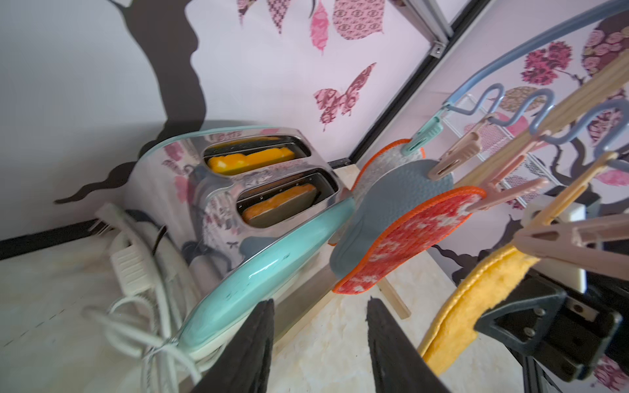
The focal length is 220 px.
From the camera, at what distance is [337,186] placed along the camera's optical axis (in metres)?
0.302

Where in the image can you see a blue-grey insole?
[391, 204]

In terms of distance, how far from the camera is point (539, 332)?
199 mm

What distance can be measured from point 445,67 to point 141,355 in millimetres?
840

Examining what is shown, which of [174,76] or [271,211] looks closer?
[271,211]

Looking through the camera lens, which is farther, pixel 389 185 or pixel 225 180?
pixel 389 185

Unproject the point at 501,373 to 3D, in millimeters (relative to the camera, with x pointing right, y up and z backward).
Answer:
(455, -429, -541)

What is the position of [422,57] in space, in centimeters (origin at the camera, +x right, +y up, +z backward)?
(30.8, 35.7, -64.0)

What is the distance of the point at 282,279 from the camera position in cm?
23.6

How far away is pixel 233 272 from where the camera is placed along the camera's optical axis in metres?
0.174

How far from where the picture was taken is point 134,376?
23.1 cm

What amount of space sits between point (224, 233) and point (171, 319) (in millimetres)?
94

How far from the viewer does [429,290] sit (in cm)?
59.3

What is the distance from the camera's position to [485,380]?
19.65 inches

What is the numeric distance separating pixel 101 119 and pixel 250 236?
8.49 inches

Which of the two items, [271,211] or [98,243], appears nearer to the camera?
[271,211]

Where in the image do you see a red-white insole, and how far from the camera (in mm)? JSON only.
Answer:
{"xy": [408, 244], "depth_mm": 235}

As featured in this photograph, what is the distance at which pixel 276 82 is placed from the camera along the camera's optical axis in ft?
1.180

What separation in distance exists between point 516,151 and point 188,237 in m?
0.277
